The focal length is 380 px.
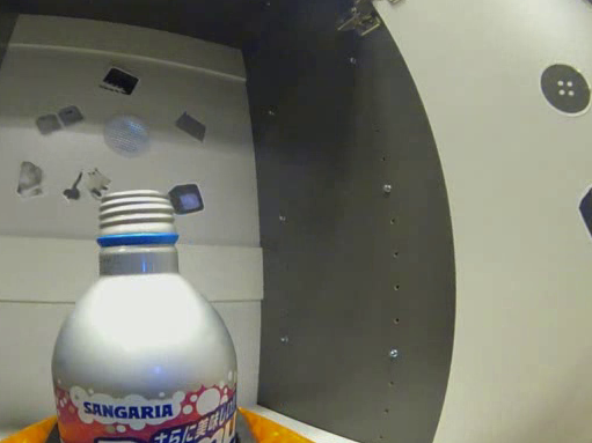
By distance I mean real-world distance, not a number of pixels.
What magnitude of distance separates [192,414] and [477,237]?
261 millimetres

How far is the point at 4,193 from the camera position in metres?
0.404

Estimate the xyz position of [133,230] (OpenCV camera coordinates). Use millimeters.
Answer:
(-45, 3, 98)

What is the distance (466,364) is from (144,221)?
0.274 meters

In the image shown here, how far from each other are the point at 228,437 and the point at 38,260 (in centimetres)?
44.5

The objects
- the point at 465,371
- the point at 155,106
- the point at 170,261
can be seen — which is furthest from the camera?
the point at 155,106

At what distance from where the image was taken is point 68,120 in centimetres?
49.2

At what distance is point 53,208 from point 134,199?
1.495ft

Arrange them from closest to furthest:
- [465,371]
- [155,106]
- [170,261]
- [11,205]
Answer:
[170,261] → [465,371] → [11,205] → [155,106]

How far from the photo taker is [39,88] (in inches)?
18.28

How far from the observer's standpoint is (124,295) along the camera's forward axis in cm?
9.3

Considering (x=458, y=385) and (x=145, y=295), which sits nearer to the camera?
(x=145, y=295)

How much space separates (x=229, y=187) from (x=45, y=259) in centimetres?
35.8

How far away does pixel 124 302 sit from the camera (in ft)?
0.300

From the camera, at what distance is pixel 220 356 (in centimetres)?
10.0

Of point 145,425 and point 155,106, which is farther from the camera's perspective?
point 155,106

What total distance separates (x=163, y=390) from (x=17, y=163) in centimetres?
51.9

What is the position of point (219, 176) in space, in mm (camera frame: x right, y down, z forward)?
(-135, -93, 665)

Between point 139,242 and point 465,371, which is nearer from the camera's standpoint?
point 139,242

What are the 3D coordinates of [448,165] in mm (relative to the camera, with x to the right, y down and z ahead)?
(138, -55, 303)

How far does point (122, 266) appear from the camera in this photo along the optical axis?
0.097 metres

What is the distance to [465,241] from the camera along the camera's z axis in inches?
11.24

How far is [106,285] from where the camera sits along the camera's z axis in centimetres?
9.5
